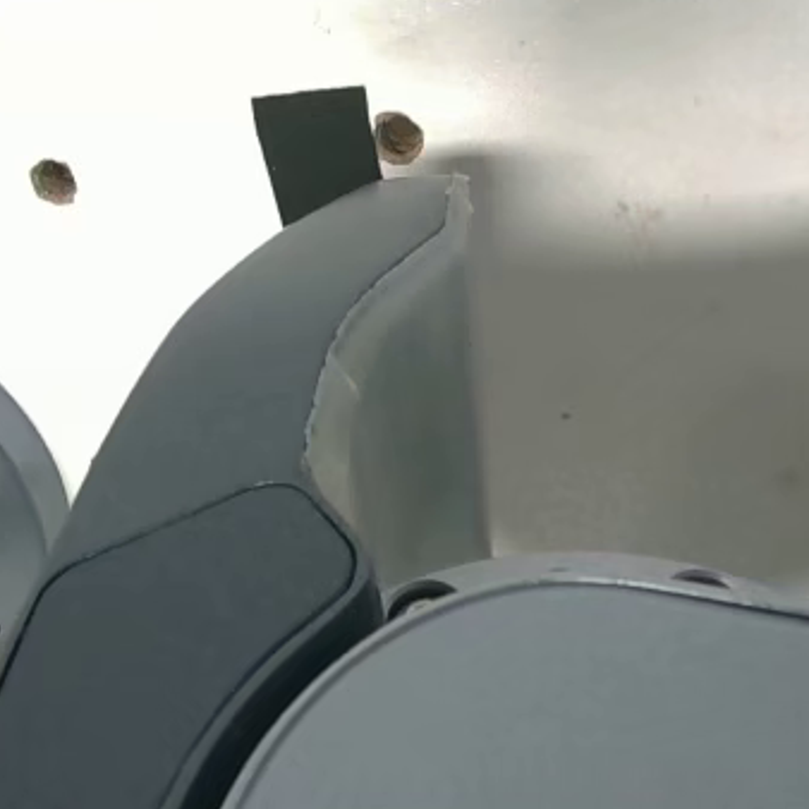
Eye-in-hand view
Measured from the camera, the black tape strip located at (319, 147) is 162 mm away.
